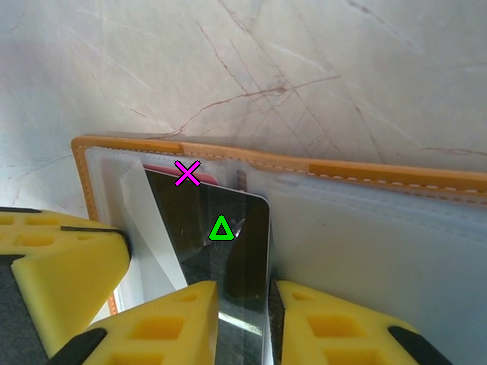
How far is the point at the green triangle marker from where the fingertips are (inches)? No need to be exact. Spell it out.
one inch
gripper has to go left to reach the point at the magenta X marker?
yep
